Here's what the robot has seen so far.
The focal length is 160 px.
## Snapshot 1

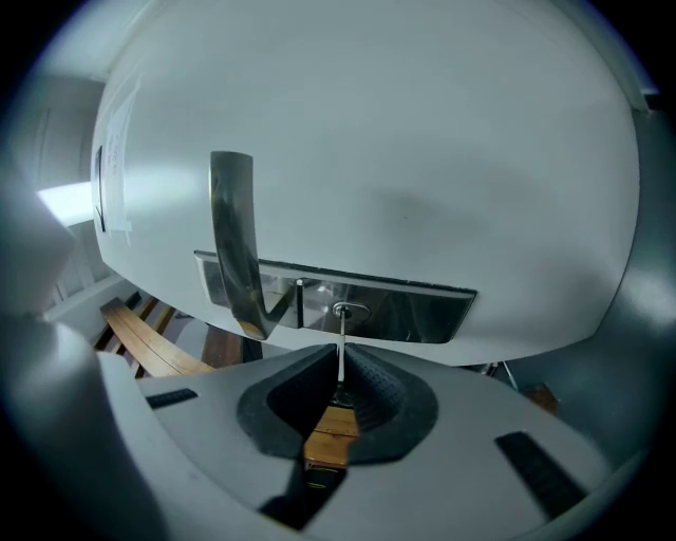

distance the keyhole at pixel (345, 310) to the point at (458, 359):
0.192 m
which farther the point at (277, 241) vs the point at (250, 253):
The point at (277, 241)
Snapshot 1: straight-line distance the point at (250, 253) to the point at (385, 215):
0.106 m
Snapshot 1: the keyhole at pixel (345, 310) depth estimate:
0.160 m
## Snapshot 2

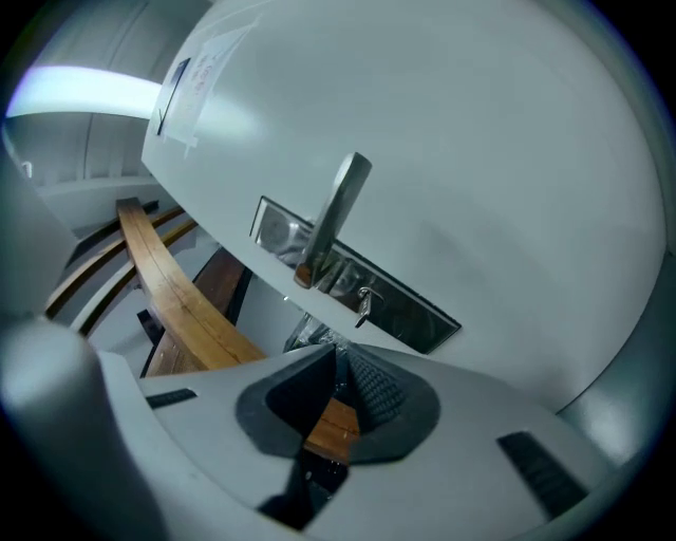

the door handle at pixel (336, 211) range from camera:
0.122 m
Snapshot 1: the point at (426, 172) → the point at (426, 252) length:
0.068 m
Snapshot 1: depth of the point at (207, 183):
0.133 m
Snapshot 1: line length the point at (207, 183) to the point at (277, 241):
0.107 m
